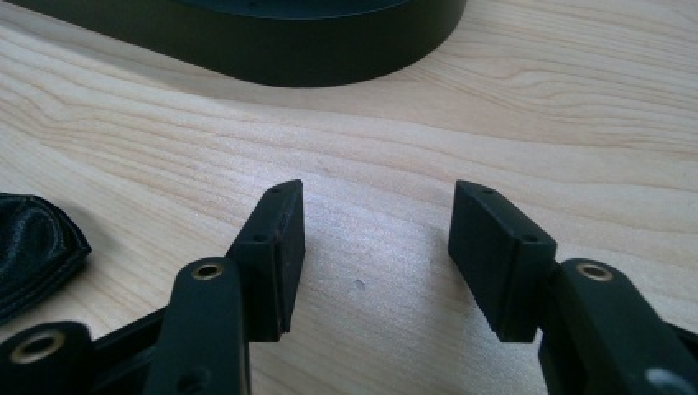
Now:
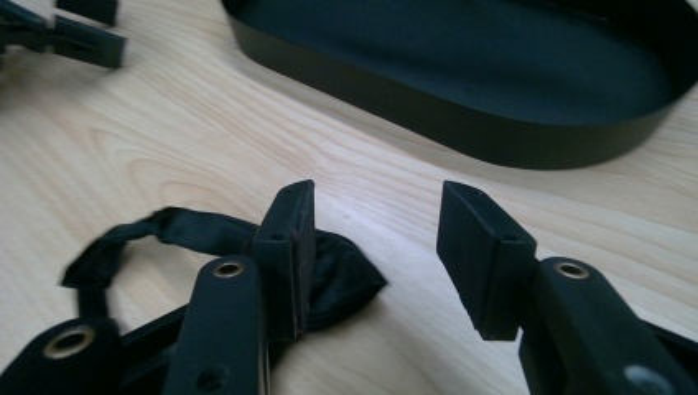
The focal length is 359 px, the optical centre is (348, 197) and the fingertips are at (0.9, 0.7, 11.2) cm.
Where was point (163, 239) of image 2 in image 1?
out of view
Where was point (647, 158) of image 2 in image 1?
[438, 61]
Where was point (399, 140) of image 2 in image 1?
[156, 70]
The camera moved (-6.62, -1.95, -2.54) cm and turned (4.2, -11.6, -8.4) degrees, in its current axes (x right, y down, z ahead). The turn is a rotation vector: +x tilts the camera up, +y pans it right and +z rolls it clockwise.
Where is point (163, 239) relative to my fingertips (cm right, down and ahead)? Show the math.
In image 1: out of view, so can't triangulate
Depth by eye ~ 15.3 cm
Right of the camera = (x - centre x) * depth / focal length = (163 - 348) * 15.3 / 359 = -7.9 cm
Down from the camera = (y - centre y) * depth / focal length = (239 - 197) * 15.3 / 359 = 1.8 cm
From the fingertips = (right, down, depth) - fingertips = (-7.9, 1.8, 15.3) - (0.9, 0.7, 11.2) = (-8.8, 1.1, 4.1) cm
Would the fingertips close on that exact spot? no
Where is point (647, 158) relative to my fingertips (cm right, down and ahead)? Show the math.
In image 1: (438, 61)
Lens distortion: small
With the camera's turn undone = (438, 61) rotated by (-4.2, 11.6, 8.4) degrees = (536, 101)
Disparity in x = 536 - 647 = -111 px
Pixels from centre = 536 - 348 = 188 px
Depth = (focal length * move right - pixels from centre * move ahead) / disparity = (359 * (-6.62) - 188 * (-2.54)) / (-111) = (-2376.58 - (-477.52)) / (-111) = -1899.06 / (-111) = 17.1 cm
Right of the camera ~ 14.4 cm
Down from the camera ~ -1.9 cm
From the fingertips = (right, down, depth) - fingertips = (14.4, -1.9, 17.1) - (0.9, 0.7, 11.2) = (13.5, -2.6, 5.9) cm
Would the fingertips close on that exact spot? no
